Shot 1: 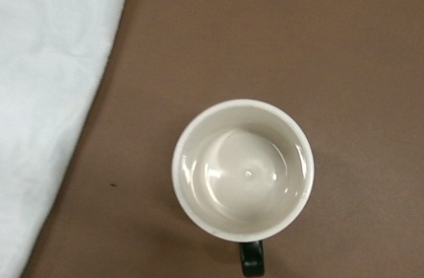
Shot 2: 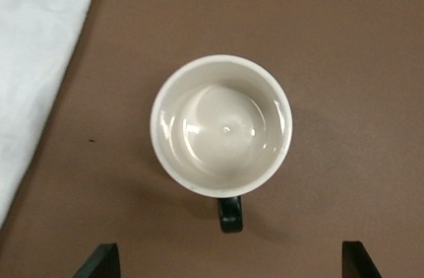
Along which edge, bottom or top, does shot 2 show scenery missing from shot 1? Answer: Bottom
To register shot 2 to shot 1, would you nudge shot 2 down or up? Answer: Down
